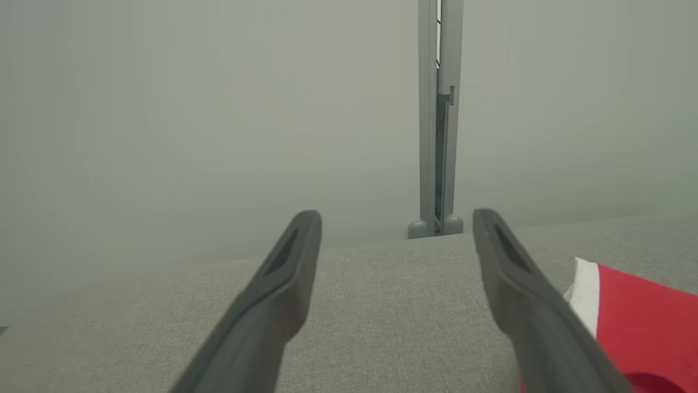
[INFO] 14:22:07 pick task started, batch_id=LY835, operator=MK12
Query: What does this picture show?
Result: Two grey gripper fingers reach over a grey fabric-like surface, with a red and white item at the lower right and a pale panel with grey metal posts behind.
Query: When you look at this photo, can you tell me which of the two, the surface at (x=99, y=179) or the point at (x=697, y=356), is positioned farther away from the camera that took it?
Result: the surface at (x=99, y=179)
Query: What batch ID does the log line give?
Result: The batch ID is LY835.
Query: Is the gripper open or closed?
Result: The gripper is open.
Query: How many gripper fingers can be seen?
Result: Two fingers.
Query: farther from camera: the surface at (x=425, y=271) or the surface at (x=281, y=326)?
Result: the surface at (x=425, y=271)
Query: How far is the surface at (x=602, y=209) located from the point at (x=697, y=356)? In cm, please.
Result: 65 centimeters
